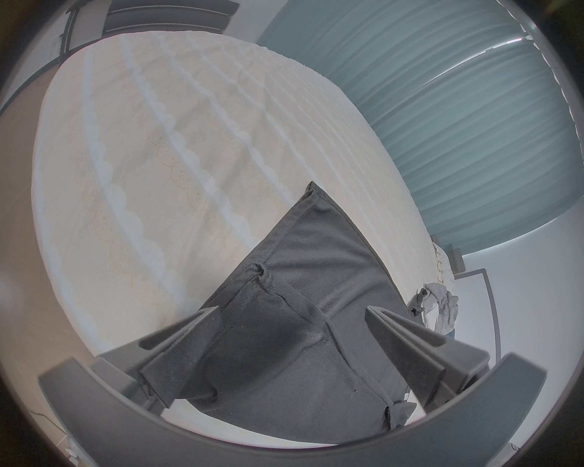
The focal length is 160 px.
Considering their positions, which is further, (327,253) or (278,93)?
(278,93)

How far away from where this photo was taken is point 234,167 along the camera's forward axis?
0.16m

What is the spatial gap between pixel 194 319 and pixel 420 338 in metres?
0.11

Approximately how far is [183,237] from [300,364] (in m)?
0.16

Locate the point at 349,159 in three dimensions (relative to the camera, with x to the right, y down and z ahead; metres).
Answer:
(0.151, -0.190, 0.368)

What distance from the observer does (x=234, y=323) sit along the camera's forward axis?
11.1 cm

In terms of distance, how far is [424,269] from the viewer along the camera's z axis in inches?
23.67

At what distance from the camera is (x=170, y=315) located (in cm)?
8.9

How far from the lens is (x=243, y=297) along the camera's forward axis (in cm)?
12.2

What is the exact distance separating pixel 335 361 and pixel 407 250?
475 millimetres

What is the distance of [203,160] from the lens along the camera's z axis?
5.50 inches

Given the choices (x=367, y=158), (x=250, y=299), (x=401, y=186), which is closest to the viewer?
(x=250, y=299)

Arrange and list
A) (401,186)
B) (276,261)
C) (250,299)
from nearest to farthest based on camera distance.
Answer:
(250,299) < (276,261) < (401,186)

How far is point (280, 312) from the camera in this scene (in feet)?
0.45

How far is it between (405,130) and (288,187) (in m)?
1.53

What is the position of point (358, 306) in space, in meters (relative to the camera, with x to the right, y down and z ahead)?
(0.096, 0.104, 0.204)

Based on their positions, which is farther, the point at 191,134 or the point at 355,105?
the point at 355,105

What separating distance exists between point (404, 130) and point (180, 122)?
1.61 meters

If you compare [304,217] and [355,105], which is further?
[355,105]

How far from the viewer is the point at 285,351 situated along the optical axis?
122 millimetres

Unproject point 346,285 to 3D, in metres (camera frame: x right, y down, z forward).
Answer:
(0.076, 0.071, 0.202)

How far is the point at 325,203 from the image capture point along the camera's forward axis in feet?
0.72

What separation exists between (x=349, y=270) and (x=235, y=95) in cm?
32.8
